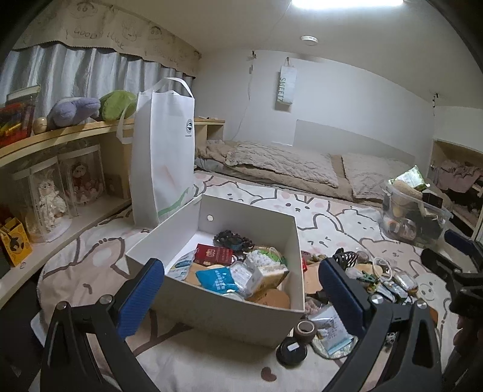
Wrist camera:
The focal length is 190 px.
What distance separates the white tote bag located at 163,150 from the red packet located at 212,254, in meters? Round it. Approximately 0.29 m.
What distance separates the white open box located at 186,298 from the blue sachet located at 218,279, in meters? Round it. Approximately 0.10 m.
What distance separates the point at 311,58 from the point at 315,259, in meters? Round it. Approximately 1.43 m.
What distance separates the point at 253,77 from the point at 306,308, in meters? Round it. Approximately 1.48 m.
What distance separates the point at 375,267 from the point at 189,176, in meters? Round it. Approximately 0.62 m.
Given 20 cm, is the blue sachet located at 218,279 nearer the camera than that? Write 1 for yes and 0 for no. 0
